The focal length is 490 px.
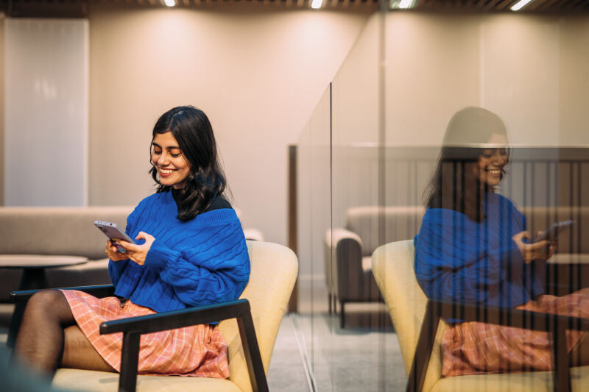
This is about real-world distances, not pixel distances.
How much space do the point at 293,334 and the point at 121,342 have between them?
2178 millimetres

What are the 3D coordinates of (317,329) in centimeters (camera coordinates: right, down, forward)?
(11, 64, 235)

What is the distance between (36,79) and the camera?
5.00 m

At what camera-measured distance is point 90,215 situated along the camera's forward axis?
150 inches

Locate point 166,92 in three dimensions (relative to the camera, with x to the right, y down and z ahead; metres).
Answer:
(-1.35, -1.10, 5.18)

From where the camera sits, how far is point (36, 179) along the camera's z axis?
500cm

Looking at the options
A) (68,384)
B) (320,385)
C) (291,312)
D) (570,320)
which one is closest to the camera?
(570,320)

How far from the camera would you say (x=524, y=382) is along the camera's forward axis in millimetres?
858

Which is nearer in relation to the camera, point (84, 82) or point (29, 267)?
point (29, 267)

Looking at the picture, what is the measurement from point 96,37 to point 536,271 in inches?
211

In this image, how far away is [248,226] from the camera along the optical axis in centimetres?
525

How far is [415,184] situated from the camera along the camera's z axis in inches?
36.1

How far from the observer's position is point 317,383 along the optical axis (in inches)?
86.0

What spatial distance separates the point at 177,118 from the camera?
5.36 feet

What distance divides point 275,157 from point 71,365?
13.0 feet

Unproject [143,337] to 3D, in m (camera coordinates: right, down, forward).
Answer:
(-0.43, 0.41, 1.41)

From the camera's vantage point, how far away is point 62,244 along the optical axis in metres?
3.77

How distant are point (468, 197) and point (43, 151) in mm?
5077

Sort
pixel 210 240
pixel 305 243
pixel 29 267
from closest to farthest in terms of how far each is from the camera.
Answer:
pixel 210 240
pixel 29 267
pixel 305 243

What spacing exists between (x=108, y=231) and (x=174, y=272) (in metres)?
0.22

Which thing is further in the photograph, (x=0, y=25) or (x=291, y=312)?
(x=0, y=25)

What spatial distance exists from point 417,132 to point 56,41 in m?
5.11

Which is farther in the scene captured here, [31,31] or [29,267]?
[31,31]
